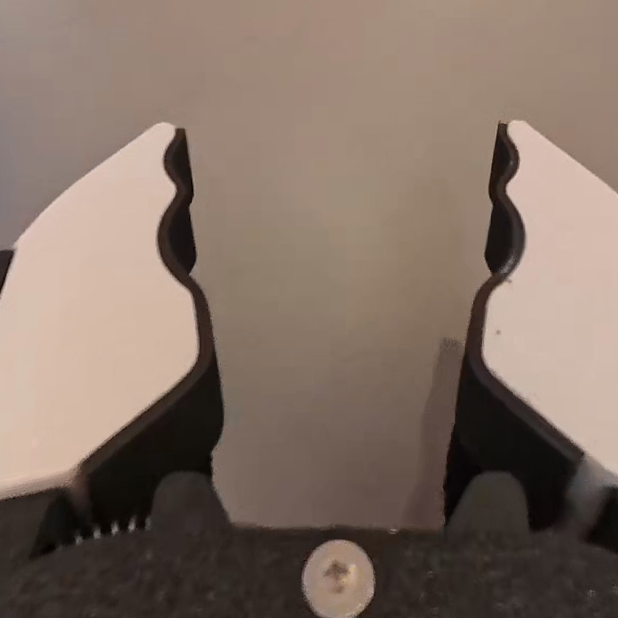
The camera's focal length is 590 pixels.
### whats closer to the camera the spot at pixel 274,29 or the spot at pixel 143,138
The spot at pixel 143,138

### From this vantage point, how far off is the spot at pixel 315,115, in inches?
8.3 in

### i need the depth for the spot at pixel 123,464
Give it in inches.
2.8 in

